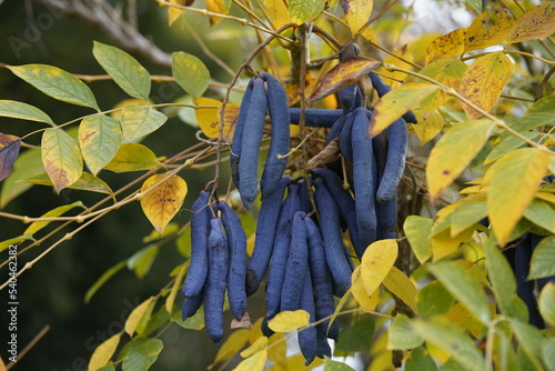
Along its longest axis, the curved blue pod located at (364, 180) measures 9.8 centimeters.
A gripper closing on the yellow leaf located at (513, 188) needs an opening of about 3.2 centimeters.
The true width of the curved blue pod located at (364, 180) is 1.7 centimeters.
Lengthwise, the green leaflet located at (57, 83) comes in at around 8.4 centimeters.
